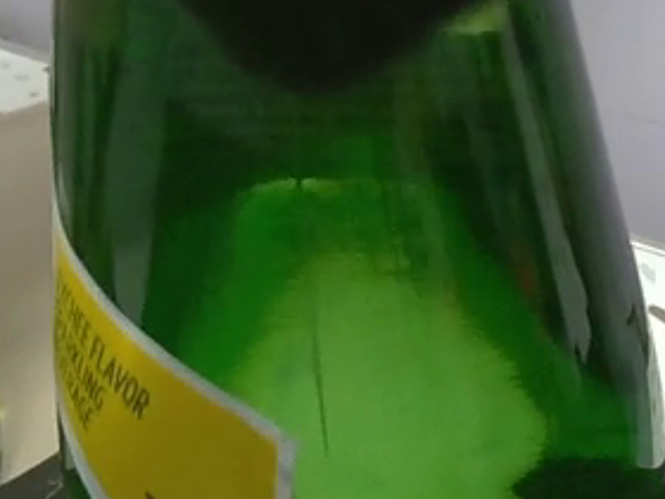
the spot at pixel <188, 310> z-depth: 73 mm.
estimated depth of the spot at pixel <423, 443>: 76 mm.
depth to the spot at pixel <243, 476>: 75 mm.
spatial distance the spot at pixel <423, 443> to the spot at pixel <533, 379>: 11 mm.
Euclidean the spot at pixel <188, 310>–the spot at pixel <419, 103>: 24 mm.
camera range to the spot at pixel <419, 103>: 69 mm.
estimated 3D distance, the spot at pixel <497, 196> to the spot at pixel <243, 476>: 30 mm.
